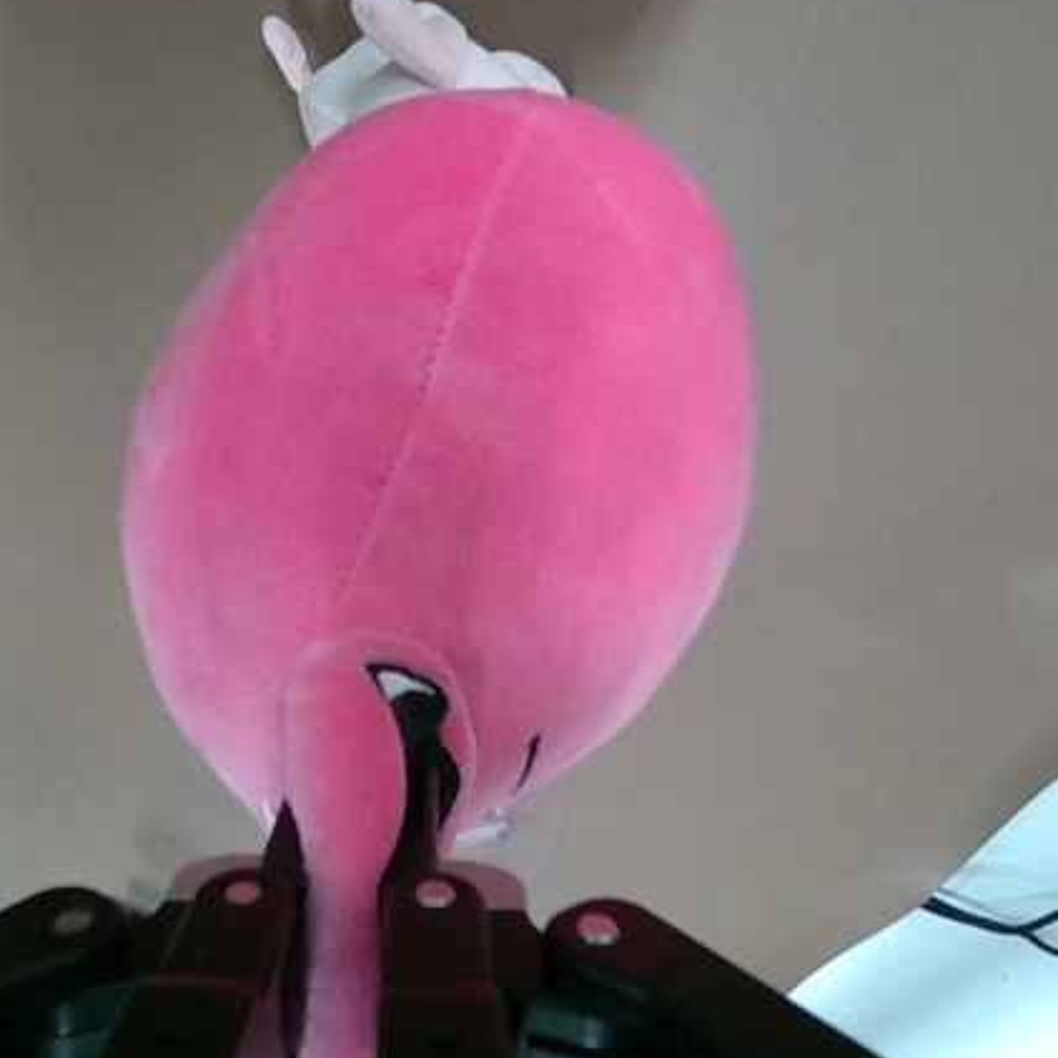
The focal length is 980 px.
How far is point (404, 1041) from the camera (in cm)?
8.6
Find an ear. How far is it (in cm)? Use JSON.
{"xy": [419, 41], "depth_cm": 40.0}
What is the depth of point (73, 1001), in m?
0.106
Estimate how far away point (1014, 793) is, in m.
0.637
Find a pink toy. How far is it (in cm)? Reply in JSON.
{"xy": [442, 455], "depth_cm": 16.5}
